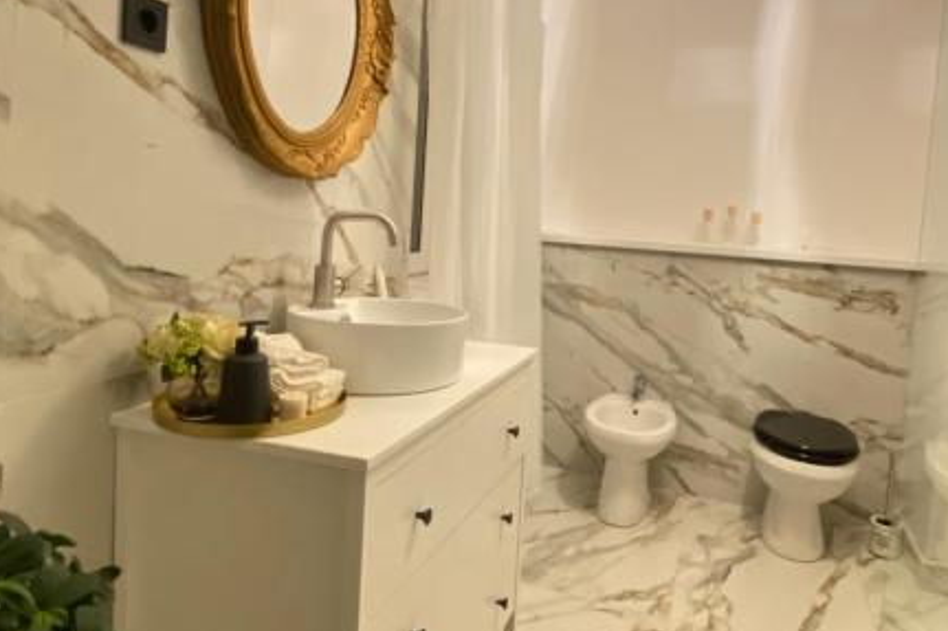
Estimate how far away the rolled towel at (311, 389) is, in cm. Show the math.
Edges: (272, 392), (344, 392)
True span: about 12.0 cm
Span in the image = 344 - 272 = 72 px
Focal length: about 720 px
Distance from the camera = focal length * true span / span in the image = 720 * 12.0 / 72 = 120.0 cm
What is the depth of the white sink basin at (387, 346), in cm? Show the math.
Edges: (286, 328), (467, 328)
True span: about 34.2 cm
Span in the image = 467 - 286 = 181 px
Distance from the camera = focal length * true span / span in the image = 720 * 34.2 / 181 = 136.0 cm
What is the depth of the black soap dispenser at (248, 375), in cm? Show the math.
Edges: (245, 323), (245, 428)
True span: about 16.3 cm
Span in the image = 428 - 323 = 105 px
Distance from the camera = focal length * true span / span in the image = 720 * 16.3 / 105 = 111.8 cm
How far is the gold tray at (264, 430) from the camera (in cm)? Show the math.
Edges: (151, 415), (340, 415)
True span: about 29.3 cm
Span in the image = 340 - 151 = 189 px
Distance from the camera = focal length * true span / span in the image = 720 * 29.3 / 189 = 111.6 cm
